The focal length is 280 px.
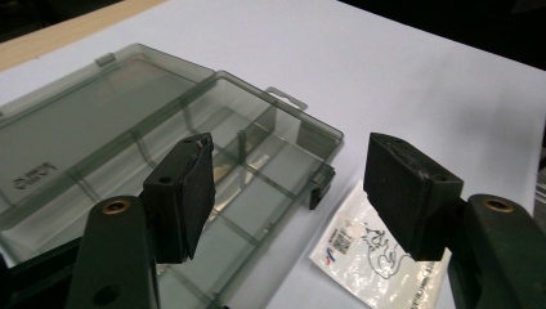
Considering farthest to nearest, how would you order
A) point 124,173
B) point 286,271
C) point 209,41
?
1. point 209,41
2. point 124,173
3. point 286,271

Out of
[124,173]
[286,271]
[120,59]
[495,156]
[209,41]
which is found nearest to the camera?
[286,271]

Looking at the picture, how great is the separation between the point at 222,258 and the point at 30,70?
301mm

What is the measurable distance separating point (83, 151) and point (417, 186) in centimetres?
25.8

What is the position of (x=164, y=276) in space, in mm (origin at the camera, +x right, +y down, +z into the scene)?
(-71, 80, 182)

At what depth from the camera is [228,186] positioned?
229mm

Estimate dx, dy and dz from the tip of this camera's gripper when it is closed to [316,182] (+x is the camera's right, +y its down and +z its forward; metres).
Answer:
(0.020, 0.017, 0.086)

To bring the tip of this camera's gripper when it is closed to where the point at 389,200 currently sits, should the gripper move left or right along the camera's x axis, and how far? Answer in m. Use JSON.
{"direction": "right", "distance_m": 0.028}

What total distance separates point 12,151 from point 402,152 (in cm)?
29.4

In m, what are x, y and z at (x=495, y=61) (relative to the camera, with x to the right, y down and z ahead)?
(0.309, -0.131, 0.386)

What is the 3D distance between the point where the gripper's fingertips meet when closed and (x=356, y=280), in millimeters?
122

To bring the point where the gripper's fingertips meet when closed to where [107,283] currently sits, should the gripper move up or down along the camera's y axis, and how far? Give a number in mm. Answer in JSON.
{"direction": "down", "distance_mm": 21}

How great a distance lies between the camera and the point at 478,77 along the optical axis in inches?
14.08

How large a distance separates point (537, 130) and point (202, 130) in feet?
1.171

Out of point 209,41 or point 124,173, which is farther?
point 209,41

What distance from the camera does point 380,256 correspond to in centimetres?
19.8

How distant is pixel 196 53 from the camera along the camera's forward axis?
0.342 meters

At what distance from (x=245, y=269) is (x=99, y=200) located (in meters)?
0.131

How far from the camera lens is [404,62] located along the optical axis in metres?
0.366

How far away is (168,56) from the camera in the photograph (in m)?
0.302

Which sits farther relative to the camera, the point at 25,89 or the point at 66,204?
the point at 25,89

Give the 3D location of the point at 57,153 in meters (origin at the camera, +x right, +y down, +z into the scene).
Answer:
(-0.181, -0.001, 0.232)

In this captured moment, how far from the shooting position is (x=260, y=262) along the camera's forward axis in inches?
7.64

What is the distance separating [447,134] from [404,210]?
25.3cm

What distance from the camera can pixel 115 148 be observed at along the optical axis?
0.207 m

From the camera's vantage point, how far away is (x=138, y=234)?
0.062 m
